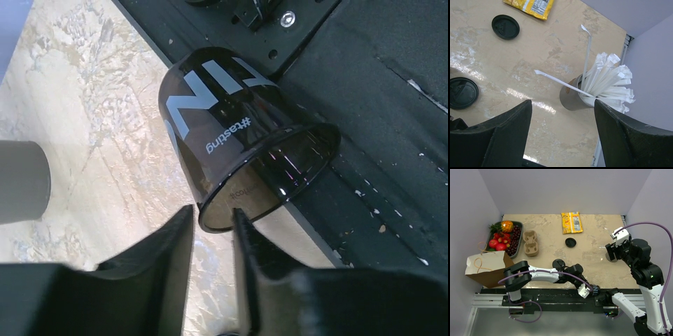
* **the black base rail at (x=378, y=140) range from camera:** 6.0 inches
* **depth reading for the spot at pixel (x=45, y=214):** 13.6 inches
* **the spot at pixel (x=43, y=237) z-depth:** 13.7 inches
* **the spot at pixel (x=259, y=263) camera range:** 3.0 inches
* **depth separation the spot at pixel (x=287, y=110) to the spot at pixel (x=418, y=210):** 0.8 inches
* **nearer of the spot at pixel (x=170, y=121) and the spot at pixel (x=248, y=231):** The spot at pixel (x=248, y=231)
